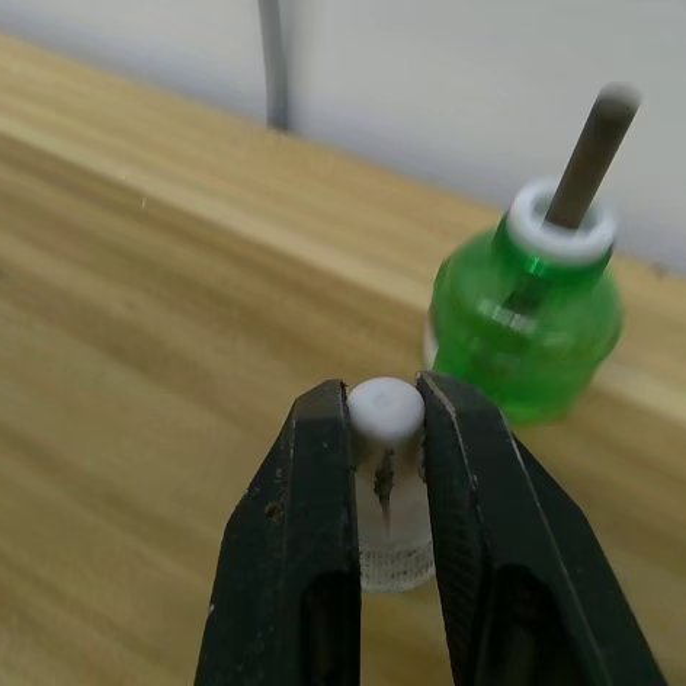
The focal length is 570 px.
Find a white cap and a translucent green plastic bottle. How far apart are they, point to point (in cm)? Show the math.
White cap: pixel (561, 246), depth ≈ 11.8 cm
Translucent green plastic bottle: pixel (526, 307), depth ≈ 12.8 cm
Gap across the image ≈ 1.3 cm
Depth gap = 12.8 - 11.8 = 1.0 cm
Distance = √(gap across the image² + depth gap²) = √(1.3² + 1.0²) = 1.6 cm
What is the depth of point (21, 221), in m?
0.208
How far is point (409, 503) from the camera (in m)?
0.096
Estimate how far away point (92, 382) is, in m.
0.168
